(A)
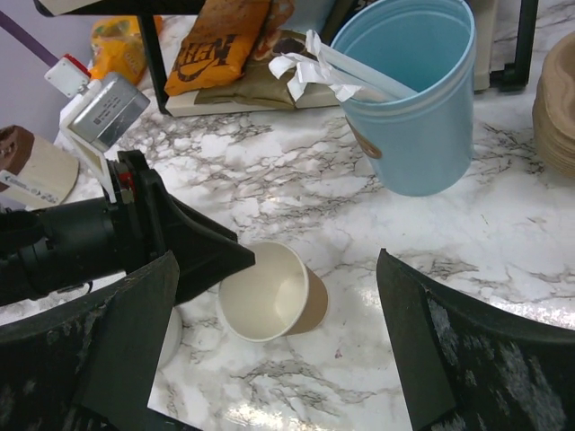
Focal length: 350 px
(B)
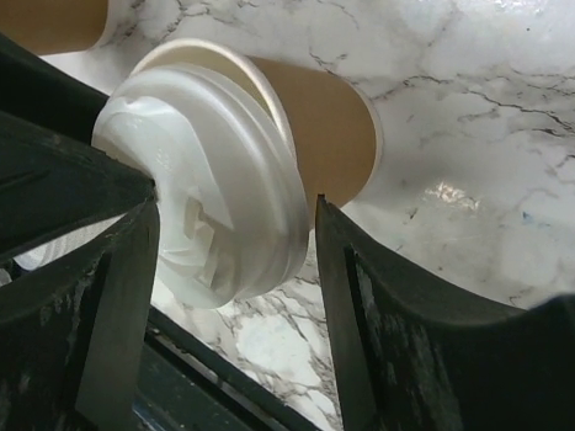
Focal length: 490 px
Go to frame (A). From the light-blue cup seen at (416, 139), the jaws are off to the left as seen in the photo.
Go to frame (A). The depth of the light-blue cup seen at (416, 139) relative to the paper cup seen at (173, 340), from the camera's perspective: closer.
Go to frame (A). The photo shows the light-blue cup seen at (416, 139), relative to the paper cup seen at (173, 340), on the right.
